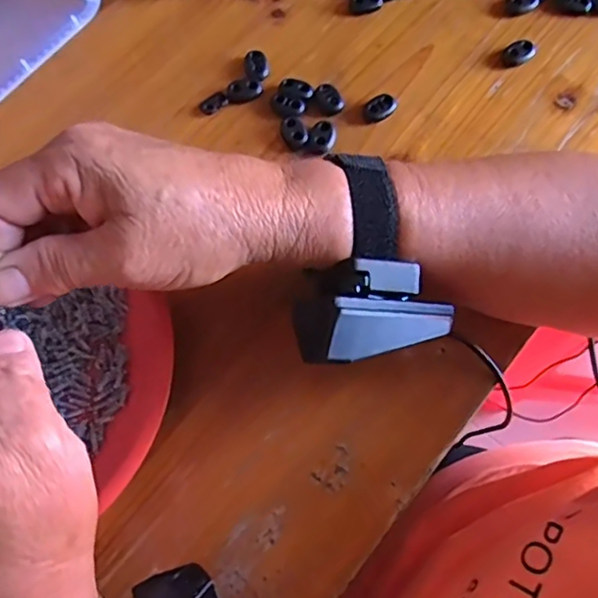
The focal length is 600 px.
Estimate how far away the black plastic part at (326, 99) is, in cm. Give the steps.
Endpoints: (319, 85), (336, 114)
Physical span ≈ 2.1 cm
Apparent span = sqrt((336 - 319)^2 + (114 - 85)^2) = 34 px
Distance from the camera = focal length * physical span / apparent span = 600 * 2.1 / 34 = 37.1 cm
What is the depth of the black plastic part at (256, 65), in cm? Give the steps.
Endpoints: (256, 49), (256, 81)
Physical span ≈ 2.0 cm
Apparent span = 81 - 49 = 32 px
Distance from the camera = focal length * physical span / apparent span = 600 * 2.0 / 32 = 37.5 cm
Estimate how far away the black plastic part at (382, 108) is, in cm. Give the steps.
Endpoints: (363, 117), (395, 99)
Physical span ≈ 2.3 cm
Apparent span = sqrt((395 - 363)^2 + (117 - 99)^2) = 37 px
Distance from the camera = focal length * physical span / apparent span = 600 * 2.3 / 37 = 37.3 cm
